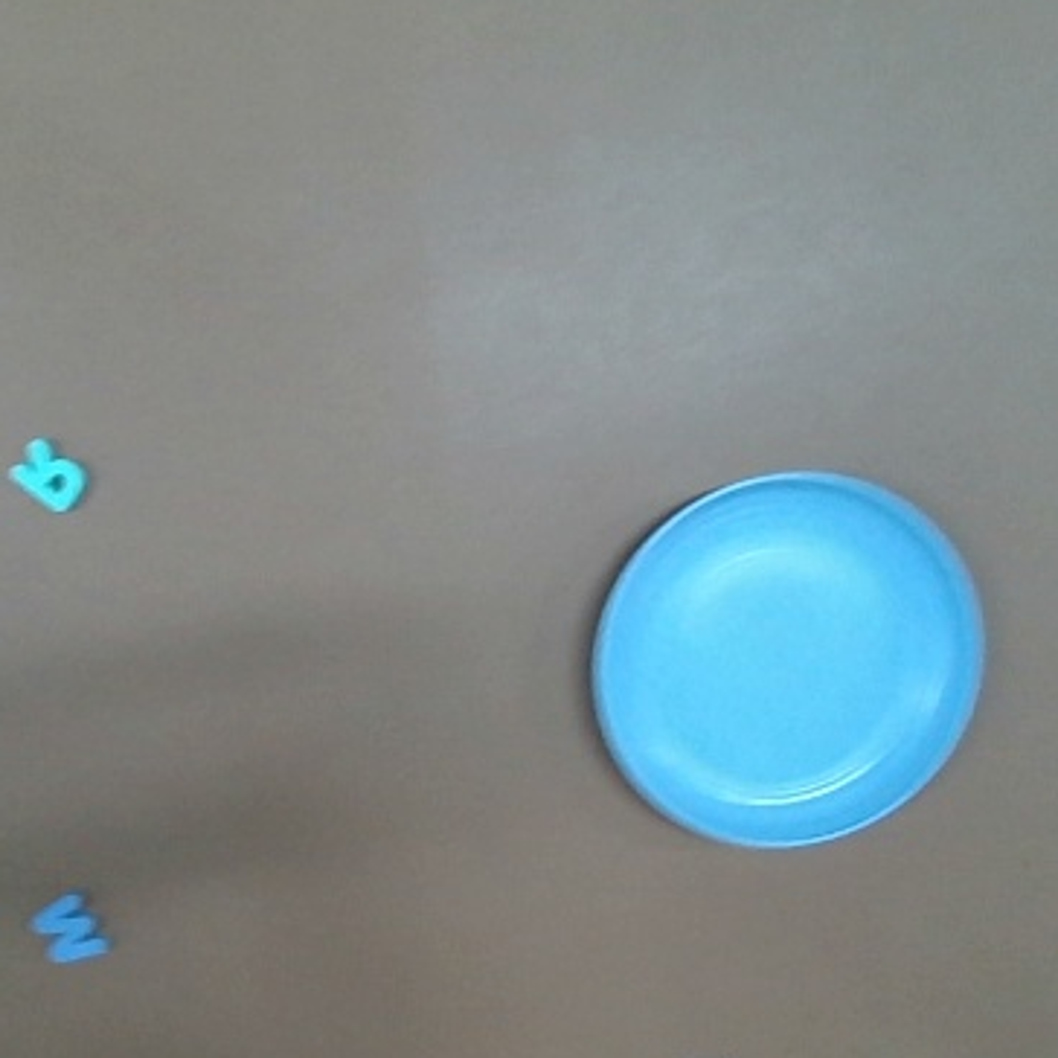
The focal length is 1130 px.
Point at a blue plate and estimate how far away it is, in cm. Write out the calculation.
Position in the image: (786, 667)
Endpoints: (594, 658), (980, 658)
Span in pixels = 980 - 594 = 386 px
True span ≈ 20.1 cm
Distance from the camera = focal length · true span / span in pixels = 1130 · 20.1 / 386 = 58.8 cm
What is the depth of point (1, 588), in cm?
60.7
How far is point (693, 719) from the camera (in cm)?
60.8
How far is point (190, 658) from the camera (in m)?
0.612
